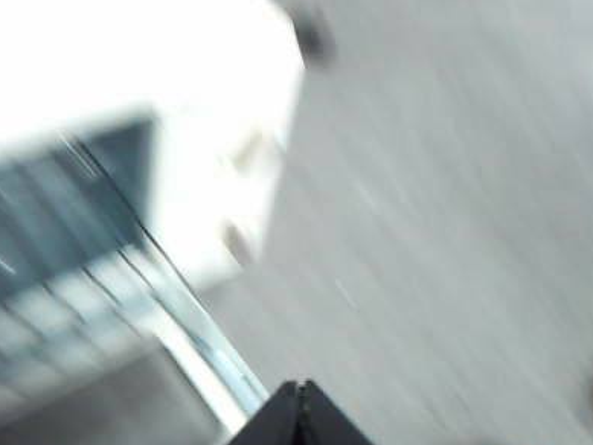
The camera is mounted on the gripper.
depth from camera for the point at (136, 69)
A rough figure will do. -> The camera depth at the point at (136, 69) is 347 mm.
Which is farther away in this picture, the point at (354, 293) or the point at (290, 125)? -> When the point at (354, 293) and the point at (290, 125) are compared by camera distance, the farther is the point at (290, 125).
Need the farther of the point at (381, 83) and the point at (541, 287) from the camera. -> Of the point at (381, 83) and the point at (541, 287), the more remote from the camera is the point at (381, 83).
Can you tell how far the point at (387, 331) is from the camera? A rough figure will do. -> From the lens, the point at (387, 331) is about 526 mm away.
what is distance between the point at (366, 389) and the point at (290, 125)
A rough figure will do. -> The straight-line distance between the point at (366, 389) and the point at (290, 125) is 275 mm.
